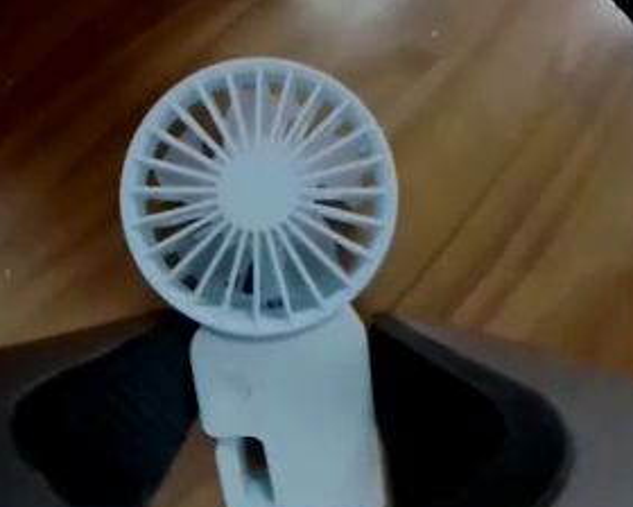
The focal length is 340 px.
what is distance between the small pale blue handheld fan at [261, 193] and the spot at pixel [57, 173]
About 9.6 cm.

The spot at pixel [564, 50] and the spot at pixel [77, 150]: which is further from the camera?
Looks like the spot at pixel [564, 50].

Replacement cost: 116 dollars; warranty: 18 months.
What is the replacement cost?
116 dollars

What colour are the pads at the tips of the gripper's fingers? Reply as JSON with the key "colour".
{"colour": "black"}

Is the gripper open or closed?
The gripper is partly open, with a gap between its two fingers.

In this picture, how far from the camera is the small pale blue handheld fan at [261, 193]?
It's roughly 8.8 cm from the lens.

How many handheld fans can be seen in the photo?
One fan

